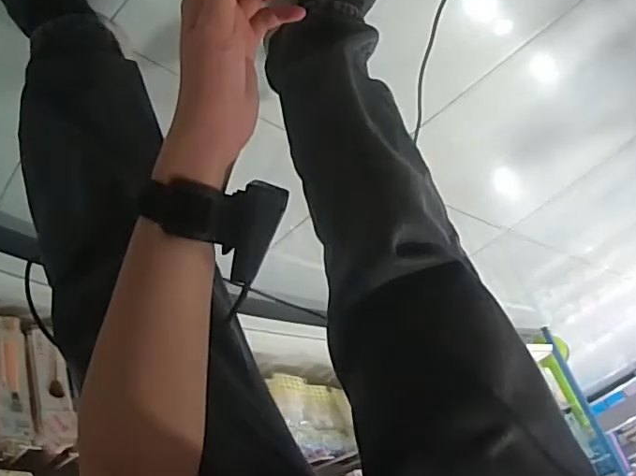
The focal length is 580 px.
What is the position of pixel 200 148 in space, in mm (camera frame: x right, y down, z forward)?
(-78, -54, 369)

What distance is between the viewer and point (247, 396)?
0.50 meters

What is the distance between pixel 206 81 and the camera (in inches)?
13.83

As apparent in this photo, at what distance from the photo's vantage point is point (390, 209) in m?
0.52

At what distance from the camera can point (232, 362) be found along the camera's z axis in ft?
1.72

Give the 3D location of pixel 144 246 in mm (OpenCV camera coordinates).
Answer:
(-115, 10, 368)

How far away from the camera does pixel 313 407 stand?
148.0 centimetres

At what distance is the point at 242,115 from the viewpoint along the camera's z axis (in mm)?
389

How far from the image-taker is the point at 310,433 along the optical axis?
1.42 metres

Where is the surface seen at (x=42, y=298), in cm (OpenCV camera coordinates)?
(-26.2, 6.9, 49.7)

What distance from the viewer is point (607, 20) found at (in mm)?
971

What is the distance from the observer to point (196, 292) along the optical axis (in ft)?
1.27
